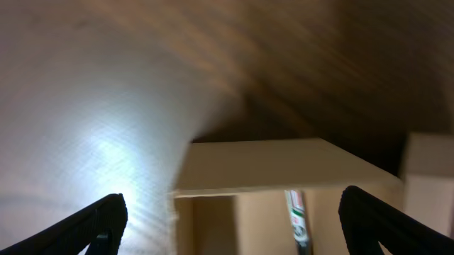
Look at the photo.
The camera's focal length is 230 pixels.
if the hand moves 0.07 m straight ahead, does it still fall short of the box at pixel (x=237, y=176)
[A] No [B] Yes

[A]

